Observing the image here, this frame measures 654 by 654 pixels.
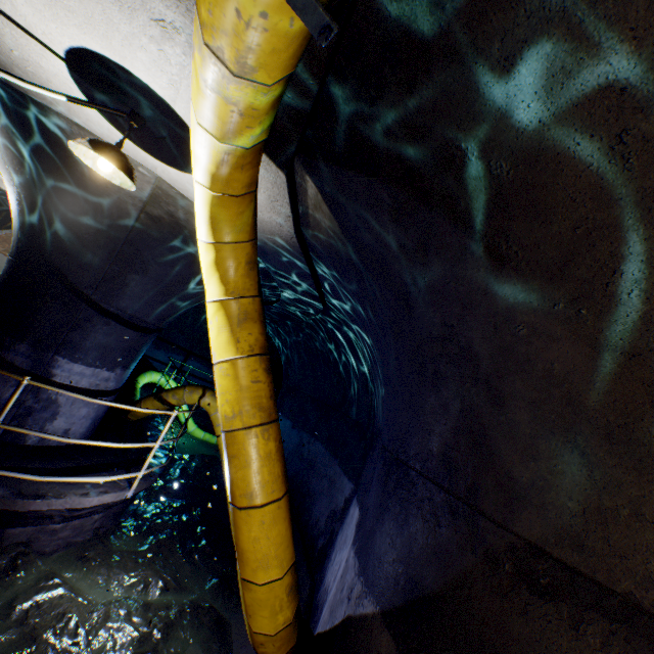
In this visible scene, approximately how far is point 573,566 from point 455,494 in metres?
0.62

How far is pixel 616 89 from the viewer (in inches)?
38.4

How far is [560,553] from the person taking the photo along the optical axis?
4.45 ft

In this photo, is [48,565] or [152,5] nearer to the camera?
[152,5]

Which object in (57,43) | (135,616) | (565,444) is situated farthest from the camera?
(135,616)

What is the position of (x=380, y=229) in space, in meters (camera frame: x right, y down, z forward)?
(0.37, -0.66, 2.23)

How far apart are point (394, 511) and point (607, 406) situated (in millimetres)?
1617

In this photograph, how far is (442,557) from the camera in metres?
1.82

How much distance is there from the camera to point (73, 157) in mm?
3809

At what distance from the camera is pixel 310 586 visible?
5.06 metres

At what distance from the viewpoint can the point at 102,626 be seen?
342 centimetres

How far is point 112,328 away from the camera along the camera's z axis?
16.5ft

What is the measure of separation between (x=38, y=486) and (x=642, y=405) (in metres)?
5.55

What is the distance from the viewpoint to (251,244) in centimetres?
240

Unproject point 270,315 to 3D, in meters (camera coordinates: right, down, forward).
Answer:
(-1.58, -0.33, 9.12)

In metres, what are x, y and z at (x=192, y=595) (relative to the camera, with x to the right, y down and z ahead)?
(-1.87, 3.74, 4.55)

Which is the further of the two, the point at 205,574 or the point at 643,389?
the point at 205,574

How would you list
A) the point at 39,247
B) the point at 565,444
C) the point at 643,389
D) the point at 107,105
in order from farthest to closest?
the point at 39,247, the point at 107,105, the point at 565,444, the point at 643,389

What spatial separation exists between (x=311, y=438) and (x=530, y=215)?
8.10 m

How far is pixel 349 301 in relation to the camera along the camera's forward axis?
4.30m

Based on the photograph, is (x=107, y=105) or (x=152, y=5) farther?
(x=107, y=105)

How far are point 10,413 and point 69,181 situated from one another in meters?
3.21

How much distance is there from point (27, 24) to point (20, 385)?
3.15m
